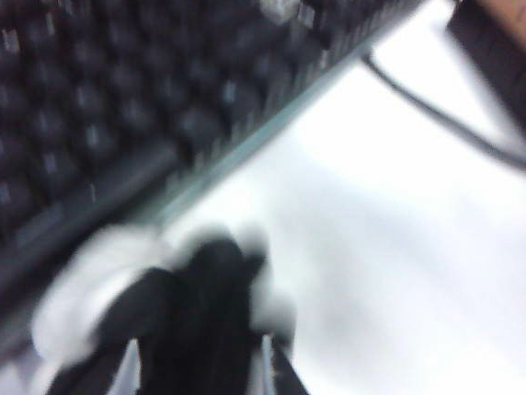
Right now, the keyboard at x=106, y=75 is 5 inches from the gripper tips.
